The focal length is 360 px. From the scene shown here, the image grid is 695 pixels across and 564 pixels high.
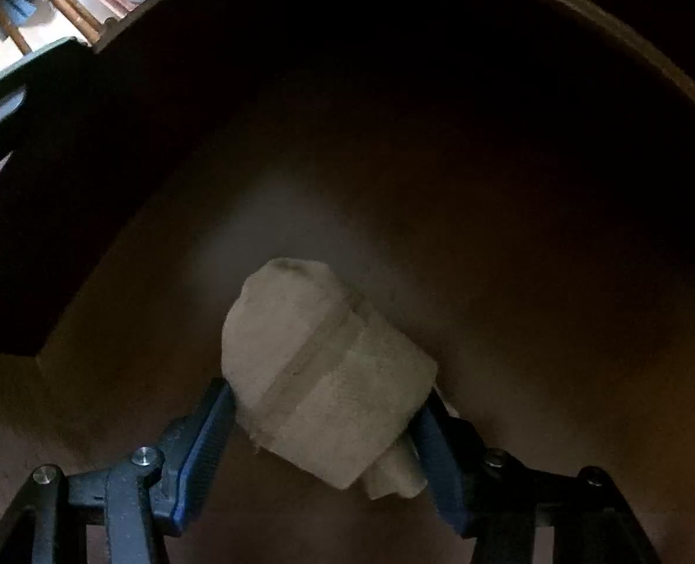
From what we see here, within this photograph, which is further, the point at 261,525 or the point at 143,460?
the point at 261,525

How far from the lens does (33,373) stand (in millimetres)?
131

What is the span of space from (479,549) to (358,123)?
15.0cm

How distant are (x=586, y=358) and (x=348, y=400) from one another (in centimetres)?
9.1

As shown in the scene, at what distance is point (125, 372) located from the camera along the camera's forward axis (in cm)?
13.0

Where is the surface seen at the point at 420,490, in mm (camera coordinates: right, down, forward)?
(25, 66, 100)

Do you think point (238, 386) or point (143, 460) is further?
point (238, 386)

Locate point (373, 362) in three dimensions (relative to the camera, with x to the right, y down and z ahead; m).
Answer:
(0.007, 0.022, 0.095)

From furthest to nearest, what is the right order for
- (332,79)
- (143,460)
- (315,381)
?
(332,79) > (315,381) > (143,460)

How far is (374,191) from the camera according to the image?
0.135m

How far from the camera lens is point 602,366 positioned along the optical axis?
109mm

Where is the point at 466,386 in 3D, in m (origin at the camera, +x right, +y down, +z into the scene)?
(0.041, 0.035, 0.115)

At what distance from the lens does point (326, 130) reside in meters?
0.144

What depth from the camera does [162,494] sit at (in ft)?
0.196

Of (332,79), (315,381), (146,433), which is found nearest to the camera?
(315,381)

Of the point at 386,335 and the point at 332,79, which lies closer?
the point at 386,335

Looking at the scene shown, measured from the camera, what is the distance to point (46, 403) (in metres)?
0.128

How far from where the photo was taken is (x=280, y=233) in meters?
0.135

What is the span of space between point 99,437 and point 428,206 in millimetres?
172

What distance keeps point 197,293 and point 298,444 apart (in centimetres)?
7.4

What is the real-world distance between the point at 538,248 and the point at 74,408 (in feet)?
0.703

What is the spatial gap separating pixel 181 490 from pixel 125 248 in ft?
0.393

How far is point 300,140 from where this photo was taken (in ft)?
0.473
